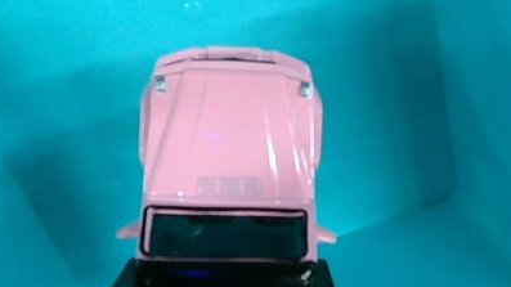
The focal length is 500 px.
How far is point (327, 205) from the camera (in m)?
0.282
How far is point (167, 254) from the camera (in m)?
0.124
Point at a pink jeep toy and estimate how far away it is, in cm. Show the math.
Location: (229, 115)
Edges: (226, 48), (226, 260)
Apparent size = 260 - 48 = 212 px
Actual size ~ 5.9 cm
Depth = focal length * actual size / apparent size = 500 * 5.9 / 212 = 13.9 cm
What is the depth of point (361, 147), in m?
0.270
